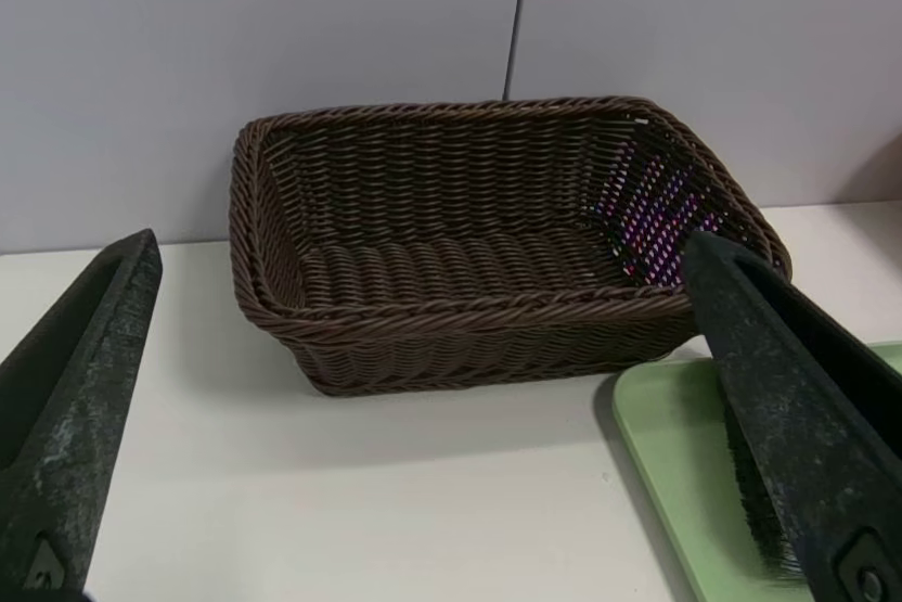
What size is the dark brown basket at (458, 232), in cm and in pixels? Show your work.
Physical size ≈ 29.7 cm
Edge pixels: (232, 258), (767, 224)
Apparent size = √((767 - 232)² + (258 - 224)²) = 536 px
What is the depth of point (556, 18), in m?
0.448
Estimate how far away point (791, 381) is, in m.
0.088
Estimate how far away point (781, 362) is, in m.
0.090
